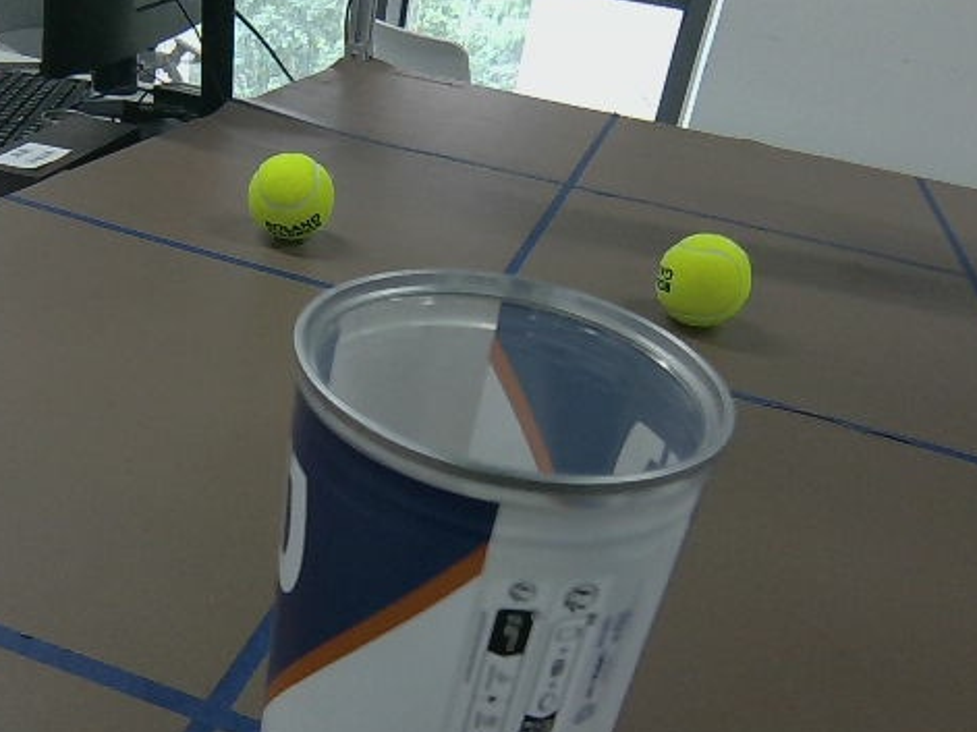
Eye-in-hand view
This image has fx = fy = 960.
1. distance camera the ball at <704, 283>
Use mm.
Close to 704 mm.
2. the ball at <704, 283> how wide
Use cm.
Probably around 6.5 cm.
